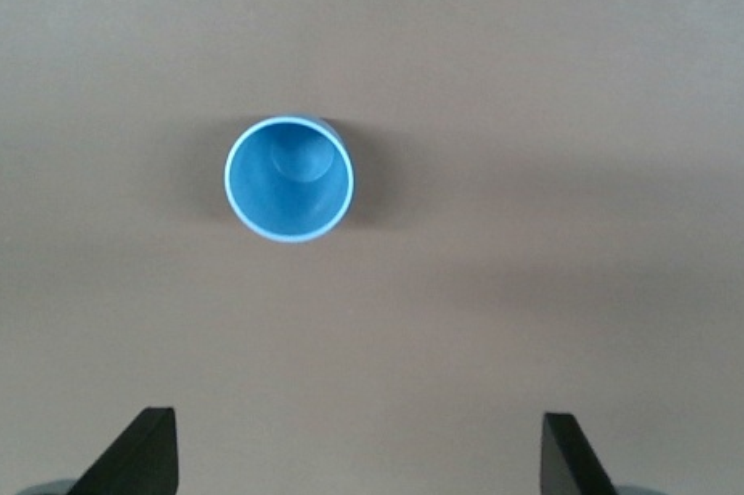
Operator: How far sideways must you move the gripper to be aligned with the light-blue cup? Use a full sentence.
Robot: The left/right displacement of the light-blue cup relative to the tool tip is 7.6 cm to the left.
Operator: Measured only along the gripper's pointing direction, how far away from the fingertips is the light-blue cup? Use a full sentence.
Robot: Counting only the direction the gripper points, the light-blue cup is ahead of the jaw tips by 32.7 cm.
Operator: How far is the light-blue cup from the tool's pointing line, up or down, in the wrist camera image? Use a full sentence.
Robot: On the wrist cam picture, the light-blue cup is away from where the fingers aim, vertically, by 3.7 cm up.
